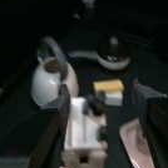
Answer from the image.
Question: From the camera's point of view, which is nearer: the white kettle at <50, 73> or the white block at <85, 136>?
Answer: the white block

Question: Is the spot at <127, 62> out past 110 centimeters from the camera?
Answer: no

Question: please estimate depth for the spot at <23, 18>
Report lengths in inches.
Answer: 21.4 inches

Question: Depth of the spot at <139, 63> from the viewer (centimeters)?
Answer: 62.3 centimeters

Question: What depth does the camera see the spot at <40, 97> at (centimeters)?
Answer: 49.1 centimeters

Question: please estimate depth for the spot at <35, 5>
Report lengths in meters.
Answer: 0.579 meters

